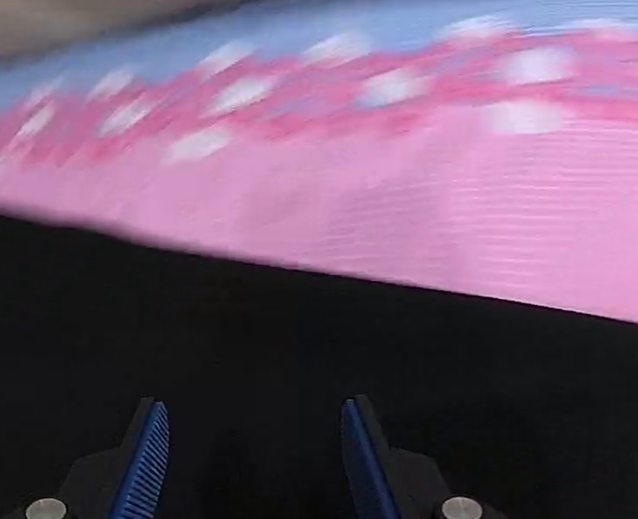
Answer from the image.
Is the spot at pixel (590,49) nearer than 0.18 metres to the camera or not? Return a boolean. False
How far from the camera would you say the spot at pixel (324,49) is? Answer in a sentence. The distance between the lens and the spot at pixel (324,49) is 0.353 metres.
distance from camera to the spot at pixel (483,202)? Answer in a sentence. Seen from the camera, the spot at pixel (483,202) lies at a depth of 0.230 metres.
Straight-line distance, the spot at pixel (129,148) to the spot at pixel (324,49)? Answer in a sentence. The distance separating the spot at pixel (129,148) and the spot at pixel (324,49) is roughly 0.149 metres.
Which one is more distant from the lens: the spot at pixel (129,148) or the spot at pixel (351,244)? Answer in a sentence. Of the pair the spot at pixel (129,148) and the spot at pixel (351,244), the one farther out is the spot at pixel (129,148).
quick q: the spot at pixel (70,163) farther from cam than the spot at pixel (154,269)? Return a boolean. True
